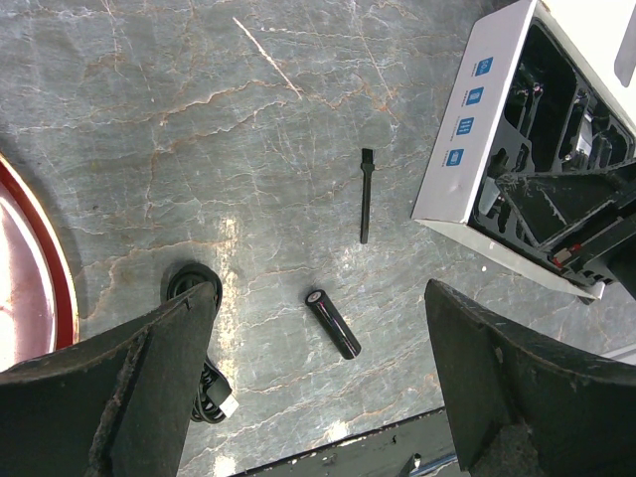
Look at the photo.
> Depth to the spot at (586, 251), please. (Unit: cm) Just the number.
24.2
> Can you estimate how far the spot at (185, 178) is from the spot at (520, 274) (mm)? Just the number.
397
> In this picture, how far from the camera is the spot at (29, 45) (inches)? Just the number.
8.1
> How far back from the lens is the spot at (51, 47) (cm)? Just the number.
21.0
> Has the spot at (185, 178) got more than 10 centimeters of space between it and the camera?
Yes.
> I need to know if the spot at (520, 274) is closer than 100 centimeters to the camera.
Yes.
